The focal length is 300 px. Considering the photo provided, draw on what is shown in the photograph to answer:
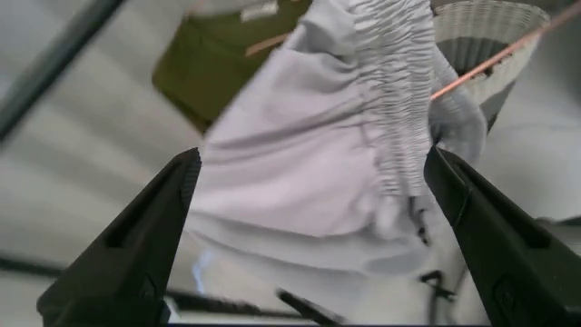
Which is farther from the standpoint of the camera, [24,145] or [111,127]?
[111,127]

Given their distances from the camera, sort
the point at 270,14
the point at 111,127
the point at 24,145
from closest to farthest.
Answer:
1. the point at 270,14
2. the point at 24,145
3. the point at 111,127

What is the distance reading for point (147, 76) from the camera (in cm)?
98.5

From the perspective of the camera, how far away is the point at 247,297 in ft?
4.207

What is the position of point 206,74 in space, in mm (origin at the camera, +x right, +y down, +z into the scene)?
(-163, -172, 566)

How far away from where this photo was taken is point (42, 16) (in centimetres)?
73.5

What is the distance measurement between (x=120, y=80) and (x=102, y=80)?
5.3 cm

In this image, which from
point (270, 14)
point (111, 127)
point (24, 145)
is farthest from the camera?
point (111, 127)

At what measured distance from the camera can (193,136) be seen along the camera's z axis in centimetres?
121.2

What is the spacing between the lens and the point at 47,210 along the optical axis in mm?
890

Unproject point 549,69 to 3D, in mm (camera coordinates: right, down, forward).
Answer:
(1070, -390, 1204)

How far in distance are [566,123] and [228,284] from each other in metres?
1.539

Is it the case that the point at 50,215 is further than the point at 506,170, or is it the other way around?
the point at 506,170

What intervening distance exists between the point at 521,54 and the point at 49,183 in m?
1.414

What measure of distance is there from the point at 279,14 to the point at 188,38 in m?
0.163

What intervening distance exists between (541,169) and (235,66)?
1.149 m

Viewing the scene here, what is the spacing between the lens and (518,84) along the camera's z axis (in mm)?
1223

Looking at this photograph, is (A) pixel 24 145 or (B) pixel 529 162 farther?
(B) pixel 529 162

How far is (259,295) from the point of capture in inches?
50.61

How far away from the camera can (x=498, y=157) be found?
1133mm

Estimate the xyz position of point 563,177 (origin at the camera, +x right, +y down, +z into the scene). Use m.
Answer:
(0.952, 0.049, 1.016)

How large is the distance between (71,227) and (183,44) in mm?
819

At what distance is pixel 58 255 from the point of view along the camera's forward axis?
0.936m
